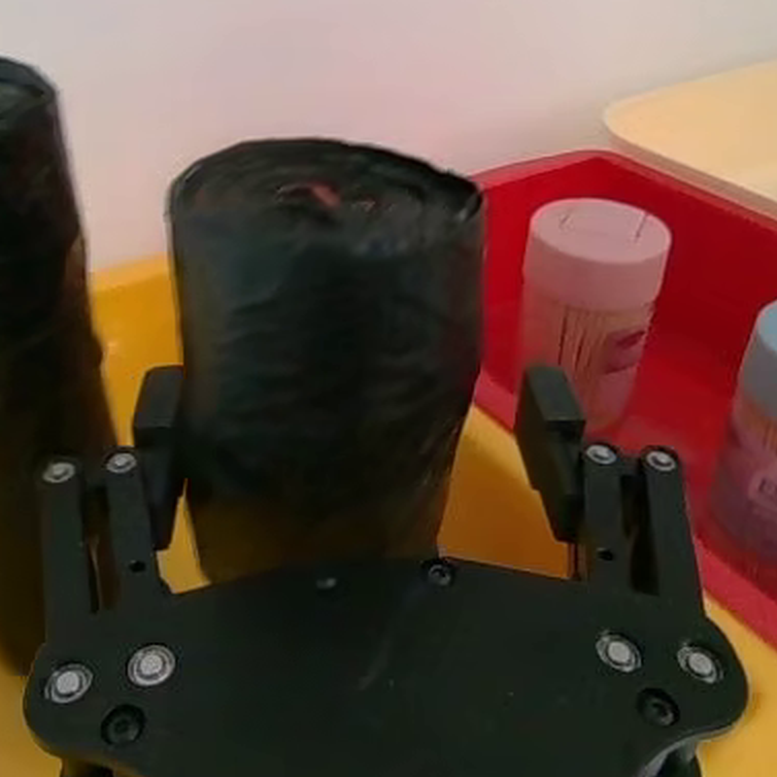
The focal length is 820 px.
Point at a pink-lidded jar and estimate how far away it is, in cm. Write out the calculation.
Pixel: (598, 252)
Edge pixels: (522, 297), (647, 325)
Apparent span = √((647 - 522)² + (325 - 297)²) = 128 px
Actual span ≈ 4.6 cm
Distance = focal length · actual span / apparent span = 820 · 4.6 / 128 = 29.5 cm
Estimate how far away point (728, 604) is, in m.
0.17
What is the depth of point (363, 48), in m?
0.39
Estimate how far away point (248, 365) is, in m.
0.12
